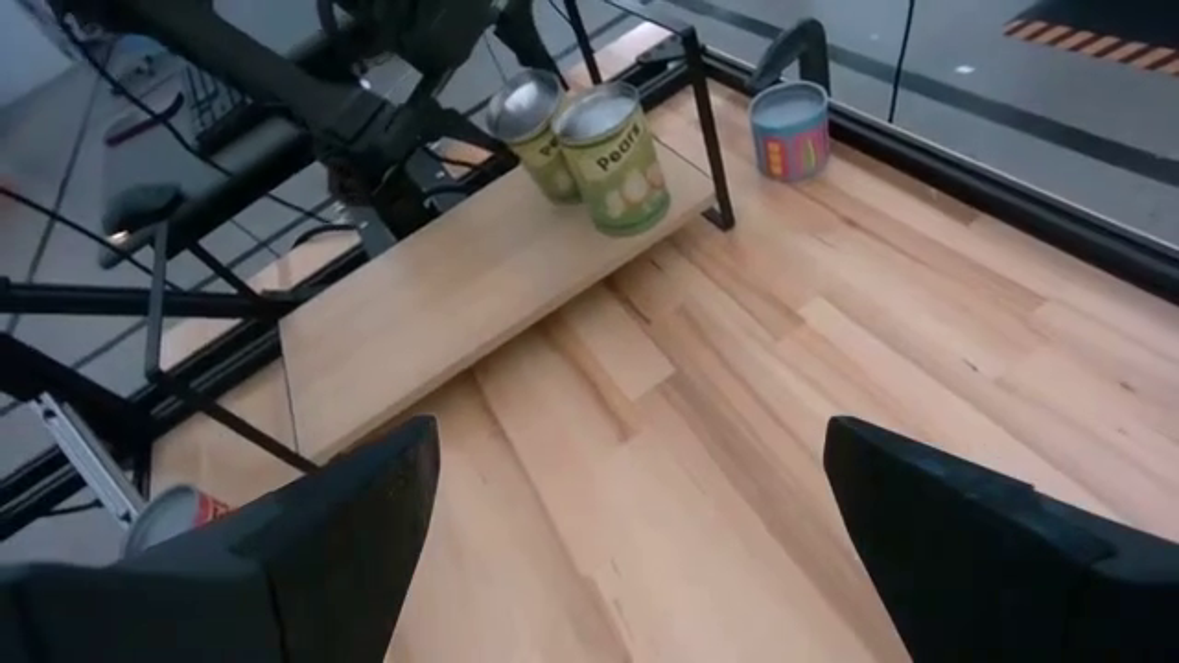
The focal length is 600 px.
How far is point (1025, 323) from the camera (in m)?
0.382
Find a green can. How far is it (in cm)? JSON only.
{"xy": [603, 135], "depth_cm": 42.0}
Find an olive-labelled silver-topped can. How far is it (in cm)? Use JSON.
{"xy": [525, 104], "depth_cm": 47.5}
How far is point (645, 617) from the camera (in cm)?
35.5
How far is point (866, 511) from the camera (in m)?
0.094
